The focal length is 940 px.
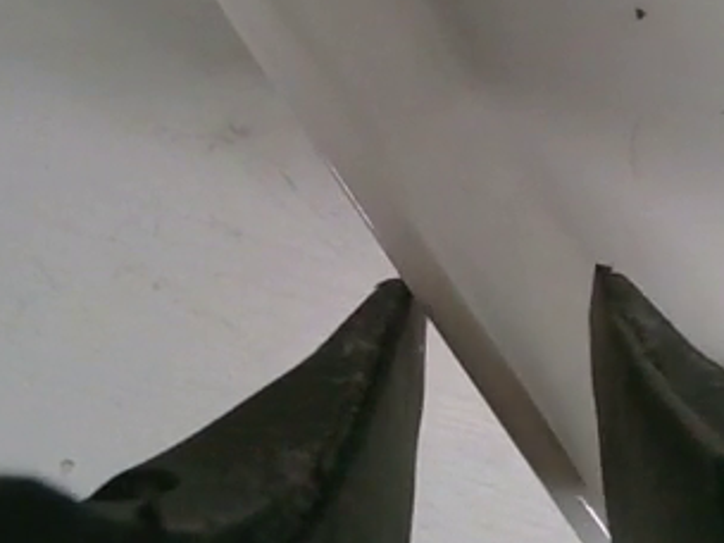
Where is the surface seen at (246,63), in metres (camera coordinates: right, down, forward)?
(-0.023, -0.043, 0.190)

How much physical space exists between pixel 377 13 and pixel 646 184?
0.066 m

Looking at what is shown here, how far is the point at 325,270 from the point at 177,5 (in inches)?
2.47

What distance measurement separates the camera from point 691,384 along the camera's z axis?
0.314ft

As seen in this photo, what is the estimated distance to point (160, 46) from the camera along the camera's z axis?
19.1cm

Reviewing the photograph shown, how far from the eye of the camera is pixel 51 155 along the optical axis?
0.202 meters

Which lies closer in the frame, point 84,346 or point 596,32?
point 596,32

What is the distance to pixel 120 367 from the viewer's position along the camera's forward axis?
0.217m

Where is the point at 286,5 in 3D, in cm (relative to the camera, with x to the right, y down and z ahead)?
(-1.5, -5.3, 18.4)

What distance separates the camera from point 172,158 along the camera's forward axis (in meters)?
0.199

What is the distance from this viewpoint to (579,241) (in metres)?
0.195

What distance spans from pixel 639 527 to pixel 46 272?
147mm

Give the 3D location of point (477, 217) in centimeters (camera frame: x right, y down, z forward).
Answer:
(2.4, -1.1, 19.6)

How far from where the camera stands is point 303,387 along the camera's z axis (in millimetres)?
103

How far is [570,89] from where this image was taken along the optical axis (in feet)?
0.600

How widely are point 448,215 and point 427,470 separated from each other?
0.196 ft

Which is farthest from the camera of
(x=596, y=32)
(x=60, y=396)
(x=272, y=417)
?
(x=60, y=396)

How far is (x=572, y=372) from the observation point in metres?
0.206

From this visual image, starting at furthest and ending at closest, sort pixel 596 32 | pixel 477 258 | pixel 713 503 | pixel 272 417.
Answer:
pixel 477 258 > pixel 596 32 > pixel 272 417 > pixel 713 503

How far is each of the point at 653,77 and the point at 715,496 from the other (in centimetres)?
12.5

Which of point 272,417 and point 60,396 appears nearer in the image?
point 272,417

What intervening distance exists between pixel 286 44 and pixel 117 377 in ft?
0.279

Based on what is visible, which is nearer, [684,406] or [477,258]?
[684,406]
